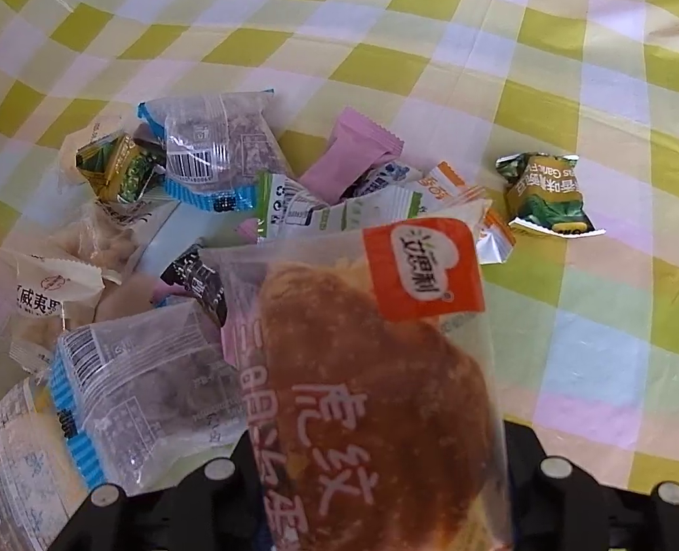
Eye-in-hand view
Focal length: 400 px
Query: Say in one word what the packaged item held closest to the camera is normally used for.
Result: Eating
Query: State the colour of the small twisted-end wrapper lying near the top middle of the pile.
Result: The wrapper is pink.
Query: Looking at this photo, is the brown bread packet @ (379,426) or the checked tablecloth @ (621,92) farther from where the picture was taken?
Result: checked tablecloth
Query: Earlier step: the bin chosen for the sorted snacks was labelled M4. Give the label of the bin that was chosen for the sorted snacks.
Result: Bin M4
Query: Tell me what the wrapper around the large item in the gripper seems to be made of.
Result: It seems to be made of clear plastic.
